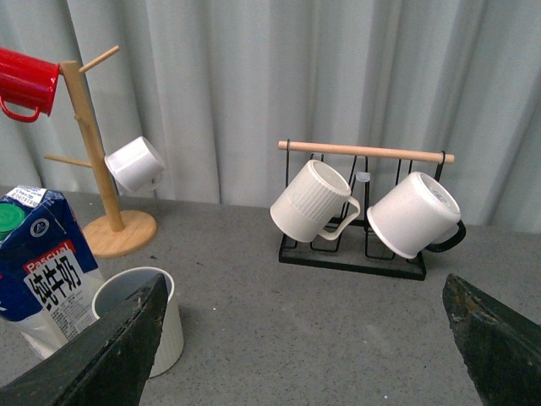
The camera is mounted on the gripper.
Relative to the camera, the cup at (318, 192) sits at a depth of 45 centimetres.
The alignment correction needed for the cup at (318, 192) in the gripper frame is 5 centimetres to the right and 14 centimetres down.
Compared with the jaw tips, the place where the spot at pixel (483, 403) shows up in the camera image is lower.
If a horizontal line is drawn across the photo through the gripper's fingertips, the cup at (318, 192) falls above it.
